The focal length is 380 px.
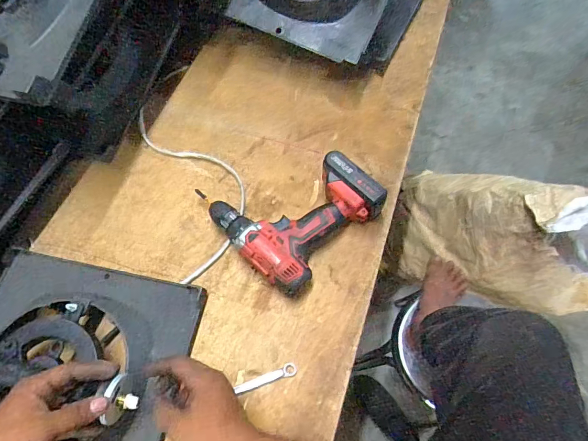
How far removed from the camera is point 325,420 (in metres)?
0.485

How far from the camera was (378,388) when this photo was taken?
4.094 feet

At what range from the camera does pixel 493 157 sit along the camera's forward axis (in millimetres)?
1579

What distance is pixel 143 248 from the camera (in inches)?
23.02

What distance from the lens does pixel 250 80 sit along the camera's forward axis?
0.706 meters

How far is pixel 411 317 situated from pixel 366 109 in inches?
18.93

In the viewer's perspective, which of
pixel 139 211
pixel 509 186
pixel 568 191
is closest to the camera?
pixel 139 211

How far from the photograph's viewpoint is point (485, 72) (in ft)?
5.513

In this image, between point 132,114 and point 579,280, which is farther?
point 579,280

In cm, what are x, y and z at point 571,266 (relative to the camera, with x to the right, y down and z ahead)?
(73.7, 12.2, 101.6)

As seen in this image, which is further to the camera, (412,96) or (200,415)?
(412,96)

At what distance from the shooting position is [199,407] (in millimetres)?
381

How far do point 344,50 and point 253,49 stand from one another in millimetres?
200

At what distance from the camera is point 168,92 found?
0.700 metres

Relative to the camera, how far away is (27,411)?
1.170 feet

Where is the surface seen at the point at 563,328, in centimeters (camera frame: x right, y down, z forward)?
(94.1, 37.6, 133.5)

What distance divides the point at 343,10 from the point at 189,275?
19.00 inches

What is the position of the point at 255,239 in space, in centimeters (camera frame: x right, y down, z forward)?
(-5.3, 2.6, 53.2)

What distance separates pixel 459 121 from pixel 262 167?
1.342 meters

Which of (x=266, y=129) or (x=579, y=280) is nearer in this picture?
(x=266, y=129)

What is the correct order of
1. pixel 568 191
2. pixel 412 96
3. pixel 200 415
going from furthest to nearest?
pixel 568 191 > pixel 412 96 > pixel 200 415

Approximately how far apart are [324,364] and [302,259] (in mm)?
143

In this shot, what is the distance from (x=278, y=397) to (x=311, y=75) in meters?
0.546
